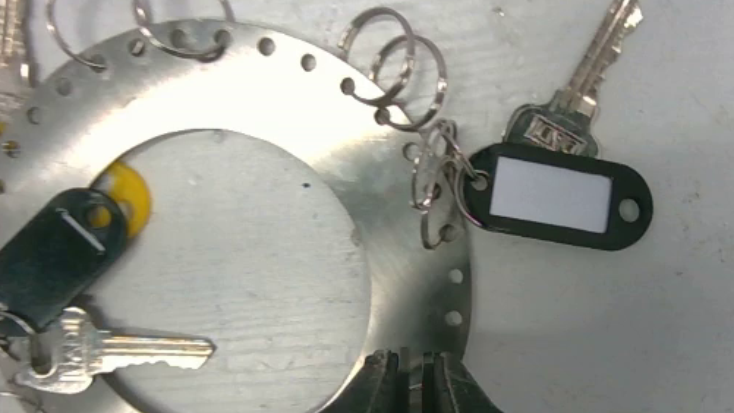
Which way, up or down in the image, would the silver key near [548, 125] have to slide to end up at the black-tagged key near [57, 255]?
down
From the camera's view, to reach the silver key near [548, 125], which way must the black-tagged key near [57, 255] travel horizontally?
right
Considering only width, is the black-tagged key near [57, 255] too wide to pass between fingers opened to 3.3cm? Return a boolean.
False
